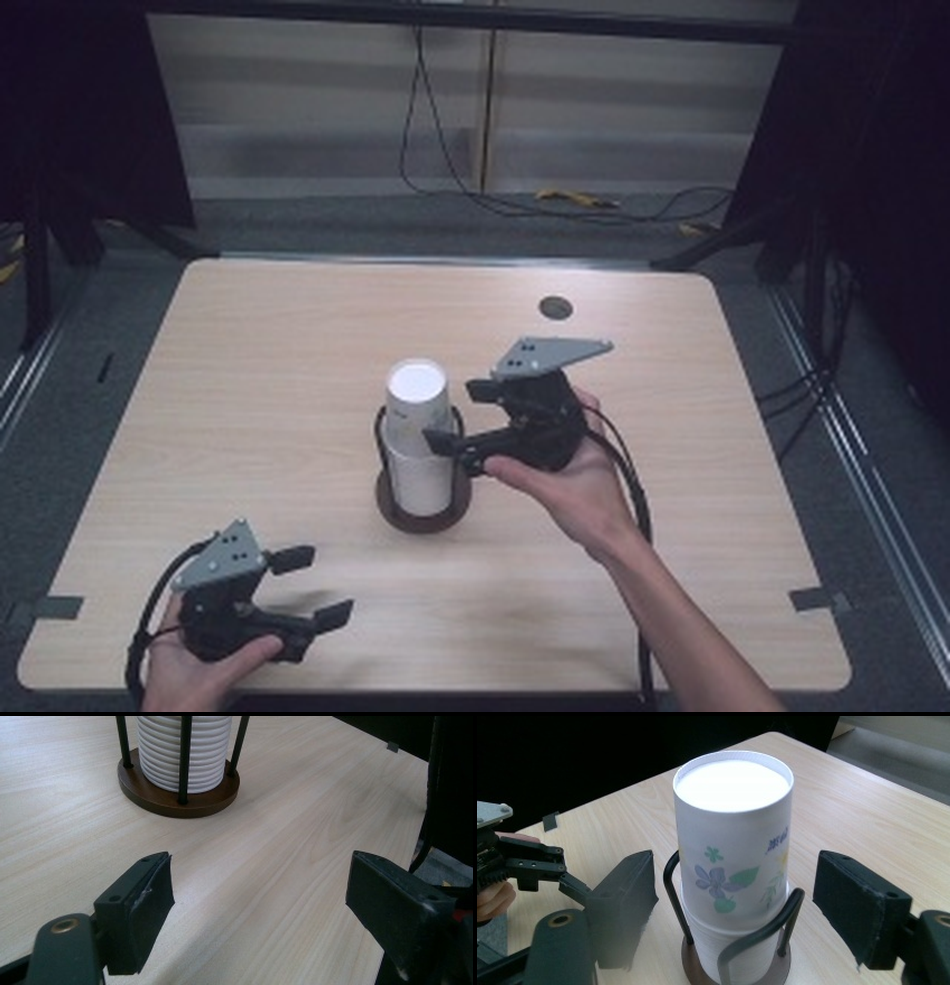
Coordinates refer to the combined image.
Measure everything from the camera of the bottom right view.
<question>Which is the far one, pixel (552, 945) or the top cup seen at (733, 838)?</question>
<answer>the top cup seen at (733, 838)</answer>
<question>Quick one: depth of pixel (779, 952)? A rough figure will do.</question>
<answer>~0.23m</answer>
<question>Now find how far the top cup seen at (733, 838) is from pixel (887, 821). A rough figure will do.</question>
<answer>~0.36m</answer>
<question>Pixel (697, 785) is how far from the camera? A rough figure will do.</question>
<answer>~0.12m</answer>
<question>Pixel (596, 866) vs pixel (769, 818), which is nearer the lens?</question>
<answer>pixel (769, 818)</answer>
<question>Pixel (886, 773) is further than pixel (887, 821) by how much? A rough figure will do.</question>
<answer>~1.21m</answer>
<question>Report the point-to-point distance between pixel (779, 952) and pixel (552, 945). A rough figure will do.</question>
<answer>~0.22m</answer>
